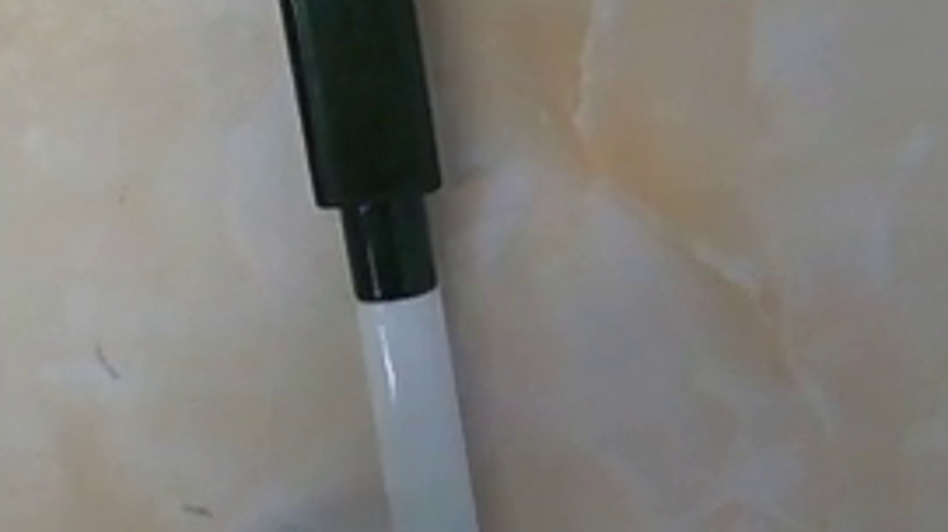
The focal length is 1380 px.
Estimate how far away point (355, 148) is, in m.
0.134
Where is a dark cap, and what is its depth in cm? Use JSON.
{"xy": [351, 12], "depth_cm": 13.0}
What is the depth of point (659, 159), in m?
0.146
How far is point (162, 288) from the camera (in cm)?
14.9
